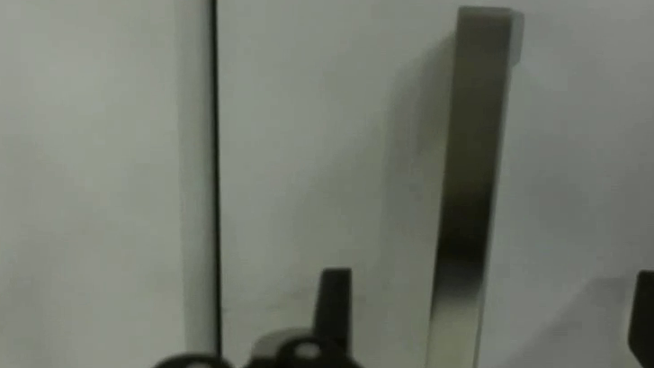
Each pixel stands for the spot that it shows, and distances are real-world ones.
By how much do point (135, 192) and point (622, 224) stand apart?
0.155 m

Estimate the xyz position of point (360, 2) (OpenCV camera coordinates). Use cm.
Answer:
(1.0, -5.2, 19.4)

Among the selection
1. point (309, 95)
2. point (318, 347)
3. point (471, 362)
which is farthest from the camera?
point (309, 95)

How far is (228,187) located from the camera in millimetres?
217

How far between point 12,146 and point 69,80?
34mm

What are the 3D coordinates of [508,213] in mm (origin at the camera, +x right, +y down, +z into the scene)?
(53, 9, 188)

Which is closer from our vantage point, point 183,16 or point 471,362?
point 471,362

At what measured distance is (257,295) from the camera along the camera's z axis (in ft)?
0.724

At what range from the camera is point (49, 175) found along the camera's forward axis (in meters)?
0.236

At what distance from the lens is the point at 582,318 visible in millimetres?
186

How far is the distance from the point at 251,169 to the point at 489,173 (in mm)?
84

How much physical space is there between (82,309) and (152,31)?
0.104 m

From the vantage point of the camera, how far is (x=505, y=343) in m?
0.197

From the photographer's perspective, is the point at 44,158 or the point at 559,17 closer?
the point at 559,17

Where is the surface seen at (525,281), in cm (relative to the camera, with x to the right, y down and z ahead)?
(5.9, 2.9, 19.0)

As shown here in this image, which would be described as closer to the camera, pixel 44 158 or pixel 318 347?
pixel 318 347

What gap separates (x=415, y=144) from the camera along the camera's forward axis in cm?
19.4

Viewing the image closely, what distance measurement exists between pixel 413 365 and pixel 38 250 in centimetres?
14.0

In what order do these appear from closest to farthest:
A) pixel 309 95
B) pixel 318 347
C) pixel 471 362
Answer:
pixel 318 347, pixel 471 362, pixel 309 95

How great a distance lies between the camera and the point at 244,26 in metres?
0.205

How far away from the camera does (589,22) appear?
0.559ft

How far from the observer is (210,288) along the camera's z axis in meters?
0.230

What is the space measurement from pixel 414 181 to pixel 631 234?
0.206 ft
